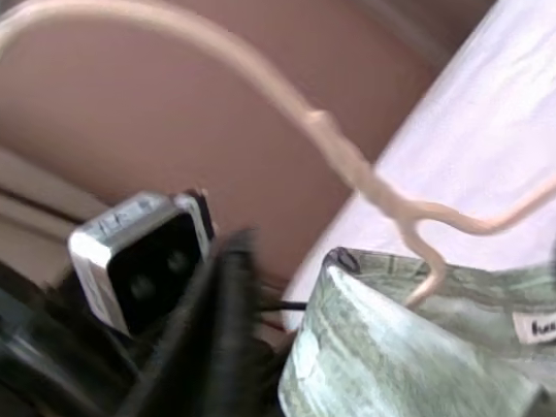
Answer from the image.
Question: What's the as-the-crow-flies distance from the surface at (484, 106) to the surface at (400, 50) in metres?
Answer: 0.90 m

Question: Measure the straight-line distance from the surface at (158, 170) to the surface at (311, 173). Measure in metres.
Answer: 0.39 m

Question: The surface at (406, 53) is how far from the camera in metres?
Answer: 1.69 m

Question: what depth is the surface at (122, 132) at
Measure in metres.
Answer: 1.55 m

Question: For the log: distance between the surface at (122, 132) and the surface at (406, 53) in metres?
Answer: 0.72 m

Question: The surface at (484, 106) closer than 2 m to the lens? Reply YES or NO.
Answer: YES

Question: If I'm looking through this camera, how far away is the surface at (311, 173) in metres?
Answer: 1.74 m

